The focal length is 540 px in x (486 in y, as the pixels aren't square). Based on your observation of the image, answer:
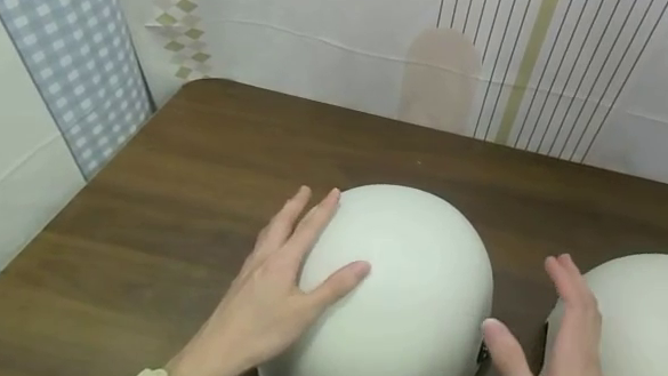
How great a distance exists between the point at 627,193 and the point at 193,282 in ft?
1.800

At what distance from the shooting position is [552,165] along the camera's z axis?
0.726 metres

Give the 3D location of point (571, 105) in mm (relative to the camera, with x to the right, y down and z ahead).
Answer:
(301, -113, 649)

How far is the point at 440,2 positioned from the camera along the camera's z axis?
59.4 centimetres

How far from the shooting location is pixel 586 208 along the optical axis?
689mm

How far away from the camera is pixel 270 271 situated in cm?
45.4

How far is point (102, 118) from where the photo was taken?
27.13 inches

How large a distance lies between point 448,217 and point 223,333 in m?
0.213

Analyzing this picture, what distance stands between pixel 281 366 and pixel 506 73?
1.393 feet

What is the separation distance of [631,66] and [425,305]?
38.4 cm

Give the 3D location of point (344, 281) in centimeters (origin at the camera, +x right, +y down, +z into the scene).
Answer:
(1.0, 7.8, 44.8)

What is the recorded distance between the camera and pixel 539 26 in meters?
0.579

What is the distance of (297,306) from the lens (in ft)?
1.446

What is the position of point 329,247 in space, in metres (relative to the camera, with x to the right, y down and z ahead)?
(-0.001, 0.054, 0.489)

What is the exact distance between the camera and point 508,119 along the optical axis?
707mm

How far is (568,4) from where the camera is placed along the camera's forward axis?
0.545 metres

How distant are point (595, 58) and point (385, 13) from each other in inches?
10.22
